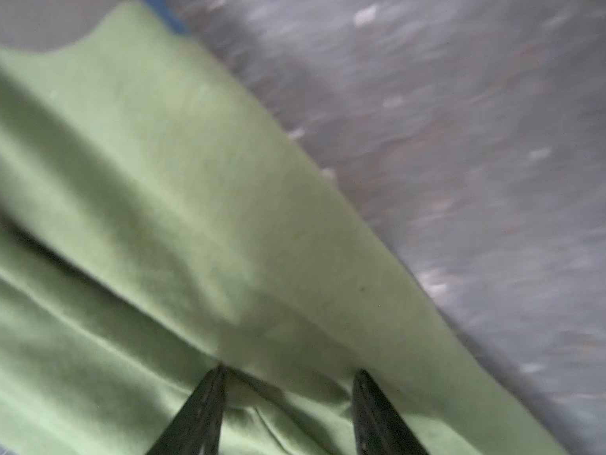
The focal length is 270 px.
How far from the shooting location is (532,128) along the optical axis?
0.225 feet

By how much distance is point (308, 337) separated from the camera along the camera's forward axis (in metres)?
0.09

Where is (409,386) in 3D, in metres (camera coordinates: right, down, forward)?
(0.035, 0.050, 0.090)

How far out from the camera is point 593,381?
0.280 feet

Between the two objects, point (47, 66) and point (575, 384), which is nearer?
point (47, 66)

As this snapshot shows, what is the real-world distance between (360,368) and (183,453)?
5.6 cm

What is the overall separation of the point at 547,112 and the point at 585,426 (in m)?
0.10

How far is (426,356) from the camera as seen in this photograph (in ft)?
0.28

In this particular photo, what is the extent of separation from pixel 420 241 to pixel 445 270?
0.01 metres

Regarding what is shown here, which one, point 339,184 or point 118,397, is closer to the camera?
point 339,184

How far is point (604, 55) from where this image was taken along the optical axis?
0.208 feet

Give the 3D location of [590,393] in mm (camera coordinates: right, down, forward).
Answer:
(89, 48, 87)

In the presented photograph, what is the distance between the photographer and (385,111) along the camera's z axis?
7.1 centimetres

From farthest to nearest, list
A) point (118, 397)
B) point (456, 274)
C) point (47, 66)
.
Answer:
point (118, 397)
point (456, 274)
point (47, 66)

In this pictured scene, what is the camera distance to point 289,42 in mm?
68

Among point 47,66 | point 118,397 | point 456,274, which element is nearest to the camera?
point 47,66

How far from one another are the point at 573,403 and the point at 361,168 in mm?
98

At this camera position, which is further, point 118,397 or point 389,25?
point 118,397

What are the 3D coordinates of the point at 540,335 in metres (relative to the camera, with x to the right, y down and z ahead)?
(0.072, 0.030, 0.083)

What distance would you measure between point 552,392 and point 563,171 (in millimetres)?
66

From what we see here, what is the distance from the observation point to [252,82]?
71 millimetres

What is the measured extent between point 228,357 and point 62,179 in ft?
0.23

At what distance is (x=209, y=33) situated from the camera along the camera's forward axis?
6.8 centimetres
